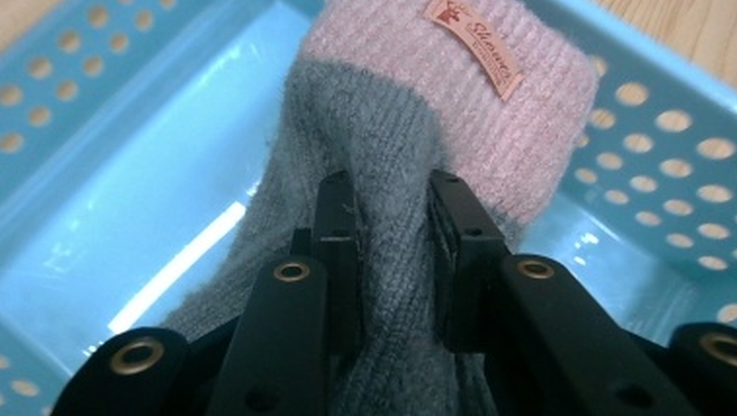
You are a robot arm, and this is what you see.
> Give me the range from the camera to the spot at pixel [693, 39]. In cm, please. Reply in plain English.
The camera is separated from the spot at pixel [693, 39] by 23.2 cm.
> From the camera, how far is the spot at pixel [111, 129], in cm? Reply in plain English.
The estimated depth of the spot at pixel [111, 129] from the camera is 19.6 cm.
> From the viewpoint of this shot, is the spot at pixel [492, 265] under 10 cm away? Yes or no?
Yes
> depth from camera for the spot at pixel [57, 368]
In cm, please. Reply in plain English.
Seen from the camera, the spot at pixel [57, 368] lies at a depth of 16.7 cm.
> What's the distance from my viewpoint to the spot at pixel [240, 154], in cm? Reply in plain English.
The depth of the spot at pixel [240, 154] is 19.9 cm.
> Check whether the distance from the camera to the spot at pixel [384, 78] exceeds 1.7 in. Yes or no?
Yes
